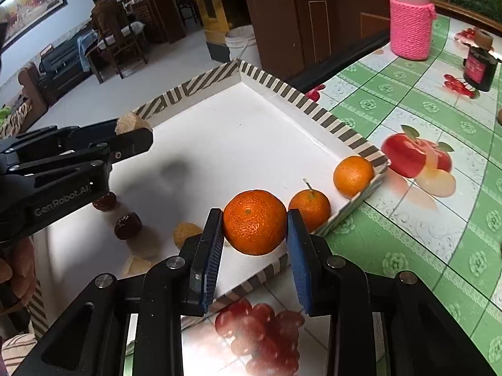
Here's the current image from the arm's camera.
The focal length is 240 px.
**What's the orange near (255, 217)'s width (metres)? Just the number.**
0.030

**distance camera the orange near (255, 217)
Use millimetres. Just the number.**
108

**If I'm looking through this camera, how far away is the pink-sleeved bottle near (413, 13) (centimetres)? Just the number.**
26.3

